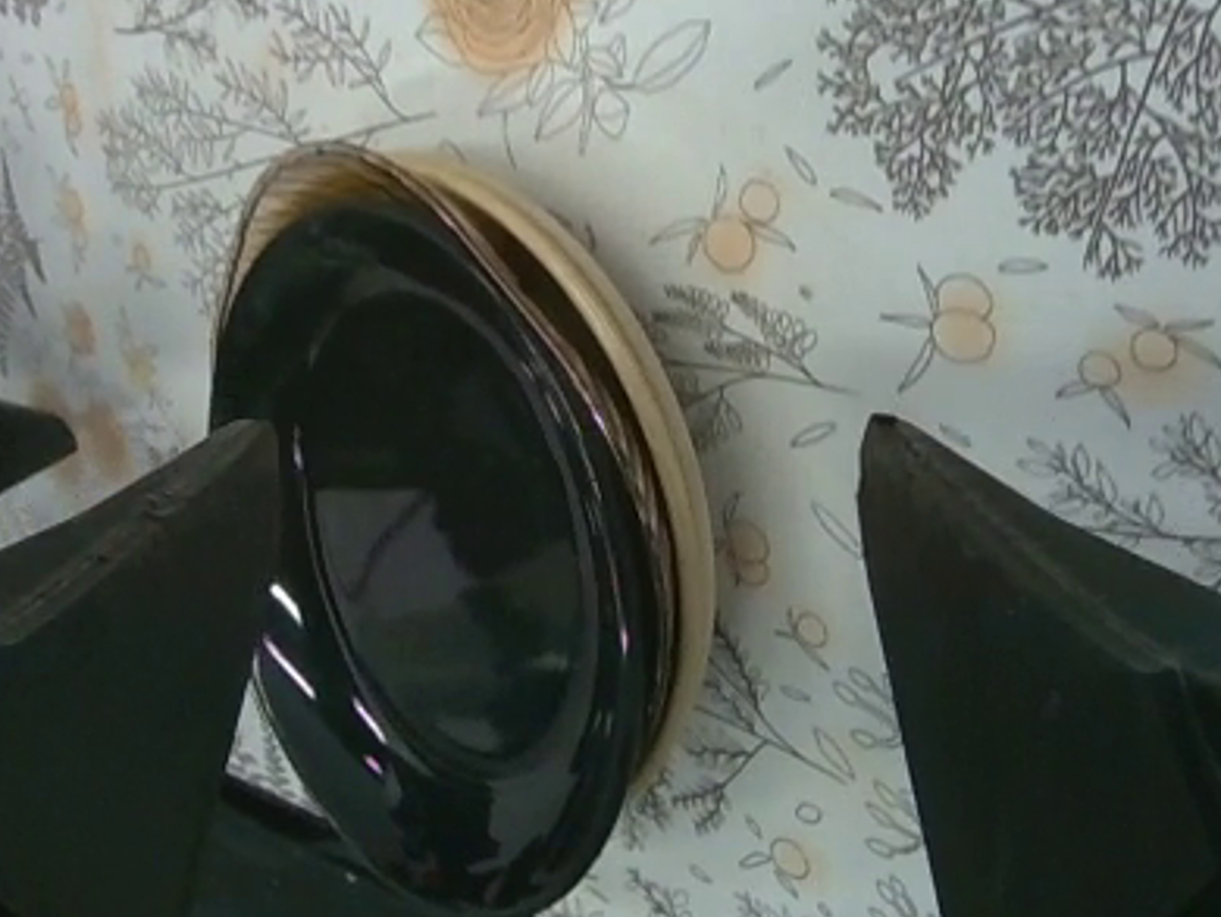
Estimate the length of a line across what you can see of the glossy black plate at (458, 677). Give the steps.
Physical size: about 14.1 cm
Edge pixels: (384, 203), (504, 913)
Size in the image = sqrt((504 - 384)^2 + (913 - 203)^2) = 720 px
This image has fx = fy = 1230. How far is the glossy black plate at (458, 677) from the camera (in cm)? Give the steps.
Distance = focal length * physical size / size in the image = 1230 * 14.1 / 720 = 24.1 cm
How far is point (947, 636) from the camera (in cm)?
11.1
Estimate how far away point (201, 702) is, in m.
0.12
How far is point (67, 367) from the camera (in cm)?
43.1
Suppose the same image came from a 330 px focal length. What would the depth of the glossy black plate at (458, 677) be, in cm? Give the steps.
Distance = focal length * physical size / size in the image = 330 * 14.1 / 720 = 6.5 cm
